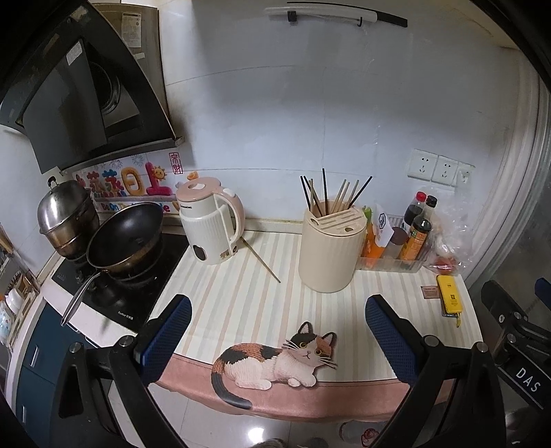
The range from the camera to the point at (418, 130) is 42.3 cm.
Depth-wise, the point at (147, 276) exceeds the point at (267, 368) by 16.3 cm.
Of the point at (263, 199) and the point at (334, 217), the camera is closer to the point at (334, 217).
